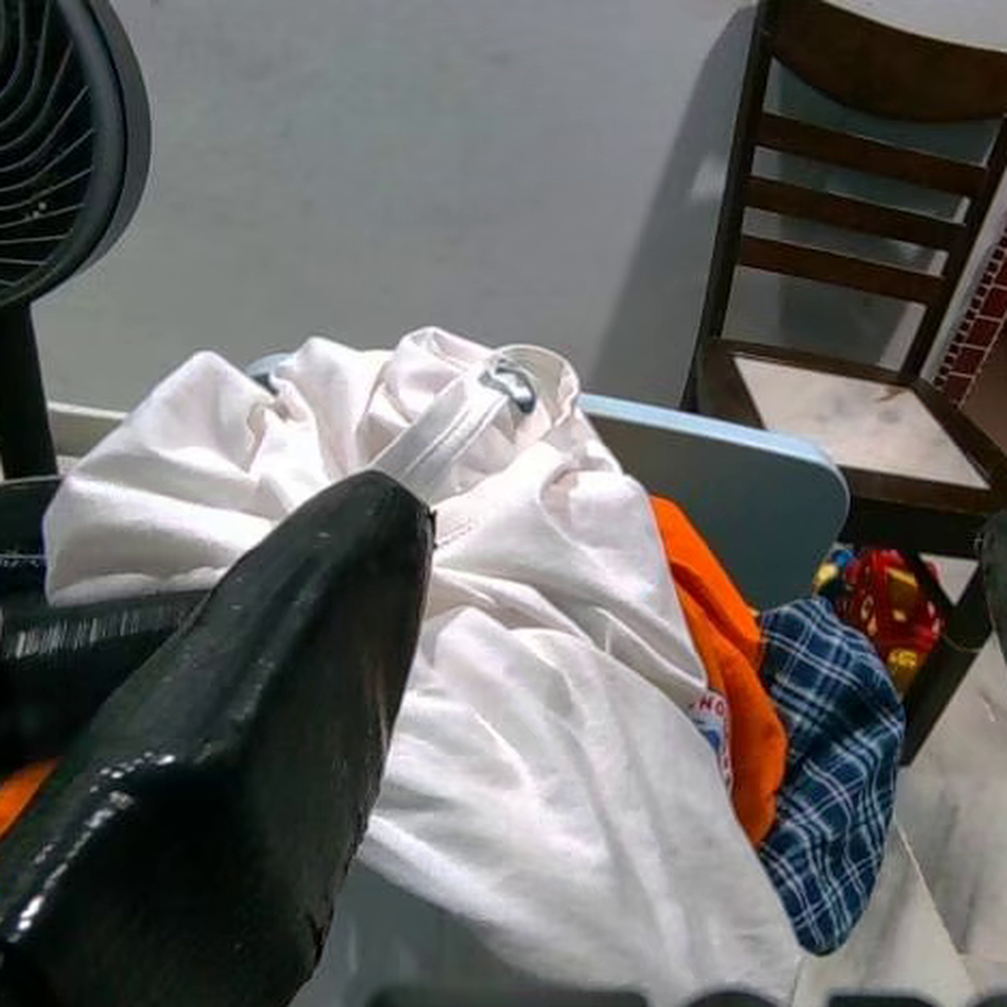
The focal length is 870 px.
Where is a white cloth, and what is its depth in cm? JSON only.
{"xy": [557, 814], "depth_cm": 22.4}
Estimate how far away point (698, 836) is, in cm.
26.8
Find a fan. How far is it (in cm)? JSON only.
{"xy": [50, 106], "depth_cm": 49.8}
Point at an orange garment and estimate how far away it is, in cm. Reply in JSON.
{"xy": [722, 628], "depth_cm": 39.2}
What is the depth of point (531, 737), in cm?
24.2
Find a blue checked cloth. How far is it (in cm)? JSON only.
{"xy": [823, 675], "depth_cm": 39.0}
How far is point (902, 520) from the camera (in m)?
0.936
